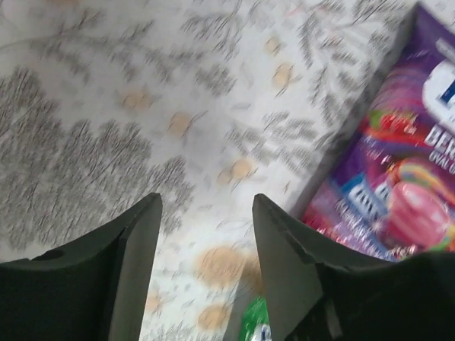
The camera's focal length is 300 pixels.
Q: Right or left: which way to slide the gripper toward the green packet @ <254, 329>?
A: right
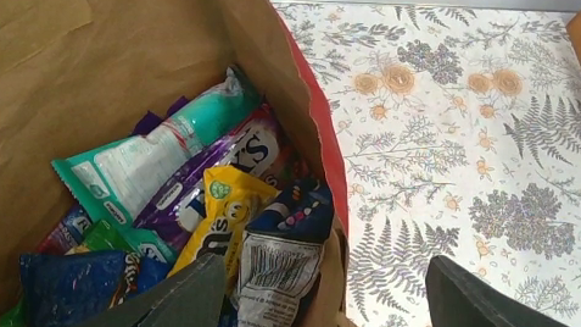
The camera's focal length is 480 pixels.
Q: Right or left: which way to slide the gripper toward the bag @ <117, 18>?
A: left
